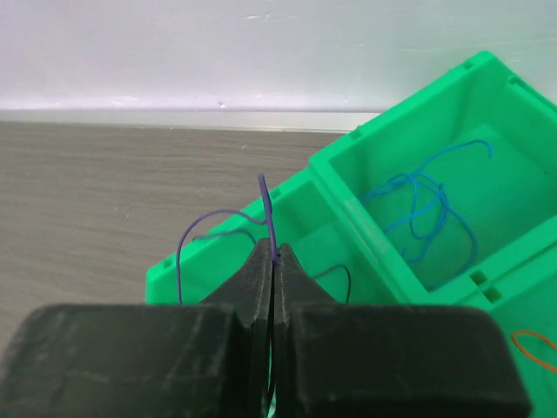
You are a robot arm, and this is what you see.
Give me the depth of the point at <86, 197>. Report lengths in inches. ~15.6 in
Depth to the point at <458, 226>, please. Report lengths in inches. ~10.1 in
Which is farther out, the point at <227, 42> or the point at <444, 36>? the point at <227, 42>
